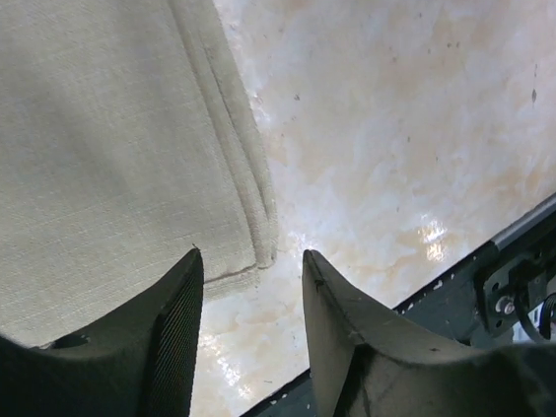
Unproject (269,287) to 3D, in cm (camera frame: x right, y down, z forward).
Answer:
(-0.5, 4.1, 22.1)

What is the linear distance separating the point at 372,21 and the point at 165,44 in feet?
0.30

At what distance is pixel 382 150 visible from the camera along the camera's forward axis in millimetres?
219

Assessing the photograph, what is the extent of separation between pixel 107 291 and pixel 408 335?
0.14 m

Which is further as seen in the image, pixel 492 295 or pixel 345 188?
pixel 492 295

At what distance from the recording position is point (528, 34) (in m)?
0.23

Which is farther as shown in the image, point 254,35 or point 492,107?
point 492,107

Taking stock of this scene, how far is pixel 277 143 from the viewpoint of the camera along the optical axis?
0.19 m

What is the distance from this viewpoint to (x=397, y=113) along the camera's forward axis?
0.21 meters

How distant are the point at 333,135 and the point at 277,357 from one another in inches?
5.10

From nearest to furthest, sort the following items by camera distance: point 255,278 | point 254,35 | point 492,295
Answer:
1. point 254,35
2. point 255,278
3. point 492,295

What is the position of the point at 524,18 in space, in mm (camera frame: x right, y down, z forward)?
(130, -100, 229)

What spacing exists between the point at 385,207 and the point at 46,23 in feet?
0.59

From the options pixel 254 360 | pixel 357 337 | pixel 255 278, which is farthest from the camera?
pixel 254 360

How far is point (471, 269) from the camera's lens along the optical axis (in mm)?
297

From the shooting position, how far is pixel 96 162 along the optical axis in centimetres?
15.5

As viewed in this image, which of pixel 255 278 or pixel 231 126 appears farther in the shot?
pixel 255 278

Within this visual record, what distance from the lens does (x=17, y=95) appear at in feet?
0.44

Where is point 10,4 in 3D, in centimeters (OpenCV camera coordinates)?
(-8.2, -6.3, 12.5)

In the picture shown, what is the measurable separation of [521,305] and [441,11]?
0.724ft

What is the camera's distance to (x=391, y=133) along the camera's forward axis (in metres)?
0.22

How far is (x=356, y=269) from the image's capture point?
9.69 inches

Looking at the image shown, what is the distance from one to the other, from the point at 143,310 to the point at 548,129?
282 millimetres
